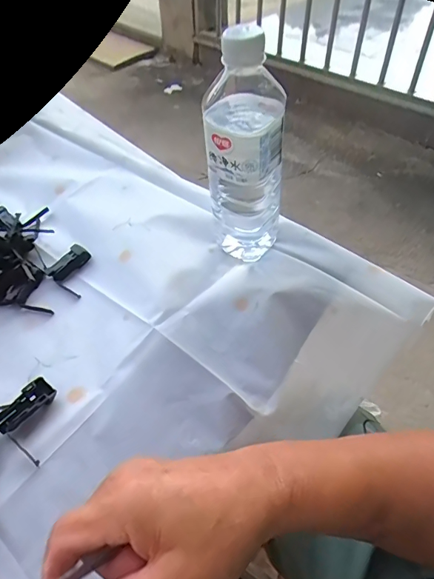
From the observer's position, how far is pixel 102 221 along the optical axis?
0.49 m

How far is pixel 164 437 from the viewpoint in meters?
0.33

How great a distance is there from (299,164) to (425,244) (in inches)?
20.72

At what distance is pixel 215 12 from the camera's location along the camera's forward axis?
203.0 centimetres

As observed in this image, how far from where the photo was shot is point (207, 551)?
7.90 inches

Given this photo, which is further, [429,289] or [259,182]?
[429,289]

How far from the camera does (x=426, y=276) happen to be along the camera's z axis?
3.888 ft

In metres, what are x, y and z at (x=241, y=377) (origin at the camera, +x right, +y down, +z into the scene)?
(0.021, 0.074, 0.364)

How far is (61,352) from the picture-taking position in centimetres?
39.5

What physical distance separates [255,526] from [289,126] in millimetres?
1817

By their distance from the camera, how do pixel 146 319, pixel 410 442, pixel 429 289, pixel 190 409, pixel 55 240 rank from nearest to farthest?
pixel 410 442 → pixel 190 409 → pixel 146 319 → pixel 55 240 → pixel 429 289

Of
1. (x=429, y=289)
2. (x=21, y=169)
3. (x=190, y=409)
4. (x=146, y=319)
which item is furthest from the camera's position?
(x=429, y=289)

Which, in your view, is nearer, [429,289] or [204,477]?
[204,477]

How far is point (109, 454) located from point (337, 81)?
5.770 ft

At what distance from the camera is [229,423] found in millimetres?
339

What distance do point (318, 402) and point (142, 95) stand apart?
1894mm

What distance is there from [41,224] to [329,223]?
957 mm

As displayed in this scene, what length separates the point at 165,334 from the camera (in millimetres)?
378

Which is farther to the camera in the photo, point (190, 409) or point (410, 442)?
point (190, 409)

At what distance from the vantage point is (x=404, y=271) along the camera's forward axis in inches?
47.57

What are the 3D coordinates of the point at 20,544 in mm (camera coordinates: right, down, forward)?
(-135, 175, 295)

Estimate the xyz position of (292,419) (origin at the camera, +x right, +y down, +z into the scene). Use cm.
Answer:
(6.3, 10.7, 35.4)

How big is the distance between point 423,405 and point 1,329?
82.4cm
